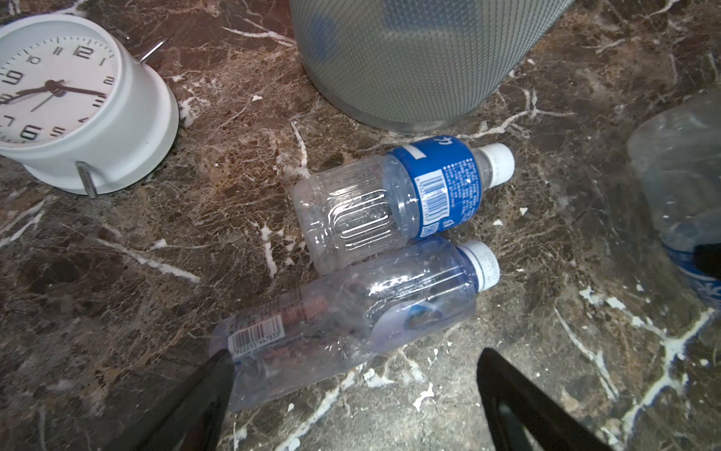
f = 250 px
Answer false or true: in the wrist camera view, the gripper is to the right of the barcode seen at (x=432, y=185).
false
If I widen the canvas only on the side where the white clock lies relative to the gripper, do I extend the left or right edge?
left
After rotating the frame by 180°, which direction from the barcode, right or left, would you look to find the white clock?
right
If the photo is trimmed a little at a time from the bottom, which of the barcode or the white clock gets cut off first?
the barcode
